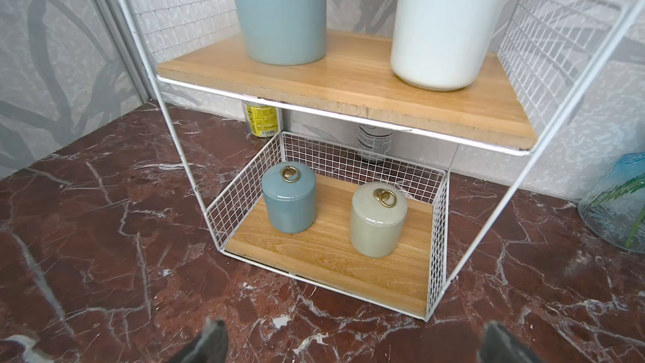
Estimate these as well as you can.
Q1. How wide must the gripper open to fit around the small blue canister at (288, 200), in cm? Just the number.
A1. 7.1

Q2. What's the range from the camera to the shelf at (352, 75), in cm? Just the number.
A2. 22.3

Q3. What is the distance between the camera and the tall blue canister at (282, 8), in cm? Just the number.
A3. 20.8

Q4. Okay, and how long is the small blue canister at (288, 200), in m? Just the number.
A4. 0.101

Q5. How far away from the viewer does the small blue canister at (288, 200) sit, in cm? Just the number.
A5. 34.3

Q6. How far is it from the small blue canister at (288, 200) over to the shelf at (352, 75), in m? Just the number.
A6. 0.182

